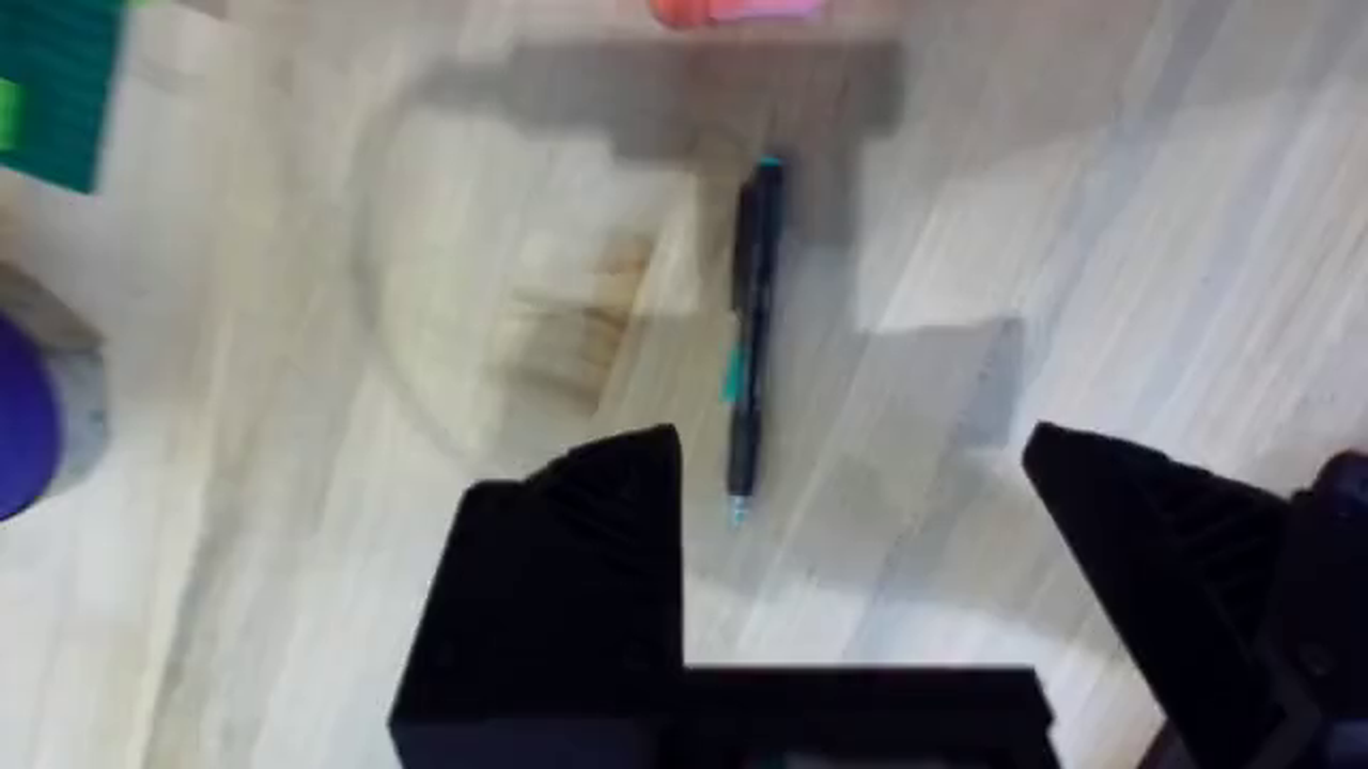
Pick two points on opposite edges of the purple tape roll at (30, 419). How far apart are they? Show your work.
Physical size ≈ 6.1 cm
Edge pixels: (29, 342), (29, 505)
Apparent size = 505 - 342 = 163 px
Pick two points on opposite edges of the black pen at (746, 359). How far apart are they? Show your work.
Physical size ≈ 14.4 cm
Edge pixels: (731, 521), (766, 156)
Apparent size = sqrt((766 - 731)^2 + (521 - 156)^2) = 367 px
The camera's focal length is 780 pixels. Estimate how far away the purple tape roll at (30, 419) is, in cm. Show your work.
Depth = focal length * physical size / apparent size = 780 * 6.1 / 163 = 29.2 cm
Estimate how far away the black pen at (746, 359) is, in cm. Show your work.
Depth = focal length * physical size / apparent size = 780 * 14.4 / 367 = 30.6 cm
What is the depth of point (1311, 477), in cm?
32.1
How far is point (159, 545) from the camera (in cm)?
32.4
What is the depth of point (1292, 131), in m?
0.285
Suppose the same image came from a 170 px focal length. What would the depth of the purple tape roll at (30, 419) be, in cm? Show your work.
Depth = focal length * physical size / apparent size = 170 * 6.1 / 163 = 6.4 cm
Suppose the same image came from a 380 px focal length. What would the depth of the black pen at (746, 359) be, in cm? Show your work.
Depth = focal length * physical size / apparent size = 380 * 14.4 / 367 = 14.9 cm
